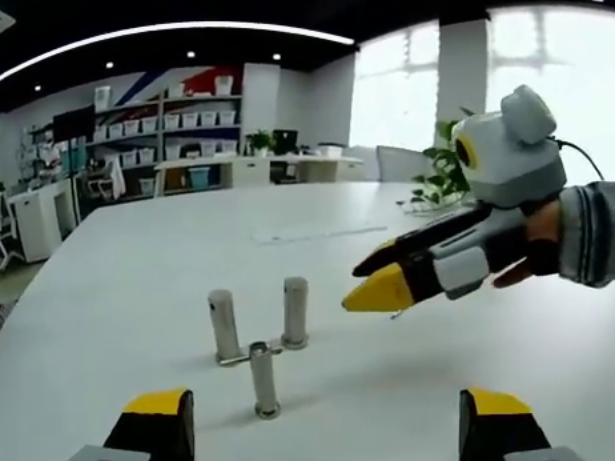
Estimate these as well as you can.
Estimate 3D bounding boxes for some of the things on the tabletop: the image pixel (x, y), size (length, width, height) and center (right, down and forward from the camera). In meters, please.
- silver metal cylinder: [266, 405], [0.014, 0.010, 0.063], [-0.028, 0.099, 0.159] m

